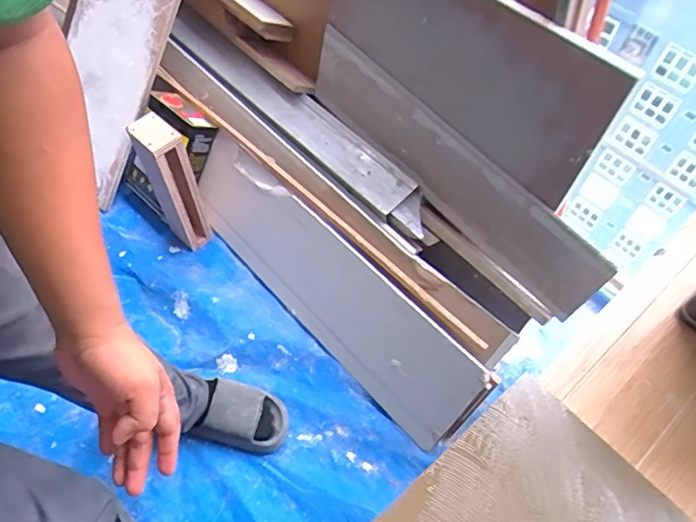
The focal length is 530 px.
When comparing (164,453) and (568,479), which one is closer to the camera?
(568,479)

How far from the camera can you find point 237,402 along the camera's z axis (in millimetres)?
1016

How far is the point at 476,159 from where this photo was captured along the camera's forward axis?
0.963 m

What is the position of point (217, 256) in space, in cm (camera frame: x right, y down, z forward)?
(-32.0, -1.2, 128.8)

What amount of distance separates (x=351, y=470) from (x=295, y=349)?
272mm

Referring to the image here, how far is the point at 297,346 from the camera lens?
1.143 metres

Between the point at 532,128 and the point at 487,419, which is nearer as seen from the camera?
the point at 487,419

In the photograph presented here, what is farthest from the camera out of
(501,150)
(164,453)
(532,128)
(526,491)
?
(501,150)

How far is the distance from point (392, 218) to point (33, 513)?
77.4 centimetres

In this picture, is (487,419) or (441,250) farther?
(441,250)

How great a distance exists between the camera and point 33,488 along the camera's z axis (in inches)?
30.37

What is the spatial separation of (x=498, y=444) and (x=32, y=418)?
988mm

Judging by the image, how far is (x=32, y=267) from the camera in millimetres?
413

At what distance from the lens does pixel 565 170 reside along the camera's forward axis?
32.93 inches

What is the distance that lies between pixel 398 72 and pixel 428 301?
1.503 feet

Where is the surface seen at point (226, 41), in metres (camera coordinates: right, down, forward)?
(-0.307, -0.554, 1.327)

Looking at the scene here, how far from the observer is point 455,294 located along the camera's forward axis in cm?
98.4

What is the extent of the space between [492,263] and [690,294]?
0.551 m

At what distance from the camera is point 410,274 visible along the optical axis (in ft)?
3.345

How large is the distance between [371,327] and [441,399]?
0.625 feet

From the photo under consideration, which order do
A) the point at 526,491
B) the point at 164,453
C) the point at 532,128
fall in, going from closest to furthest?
the point at 526,491
the point at 164,453
the point at 532,128

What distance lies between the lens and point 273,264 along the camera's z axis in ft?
3.983

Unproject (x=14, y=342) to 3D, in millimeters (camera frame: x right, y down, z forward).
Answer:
(-352, 86, 552)
